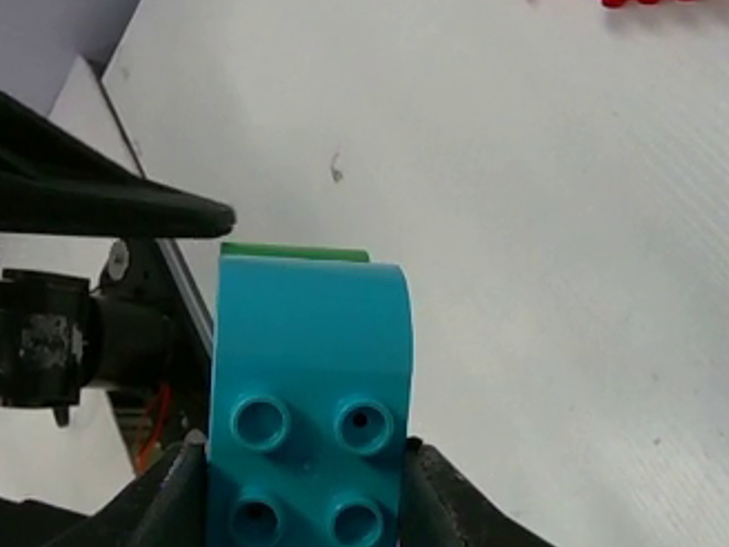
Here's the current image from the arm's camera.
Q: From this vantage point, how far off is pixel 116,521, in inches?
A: 4.0in
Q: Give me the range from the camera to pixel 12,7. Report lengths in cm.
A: 68.5cm
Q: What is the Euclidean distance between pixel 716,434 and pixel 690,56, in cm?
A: 14.8cm
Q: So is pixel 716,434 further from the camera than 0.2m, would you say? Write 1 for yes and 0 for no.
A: 1
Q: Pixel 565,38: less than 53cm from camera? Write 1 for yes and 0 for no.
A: 1
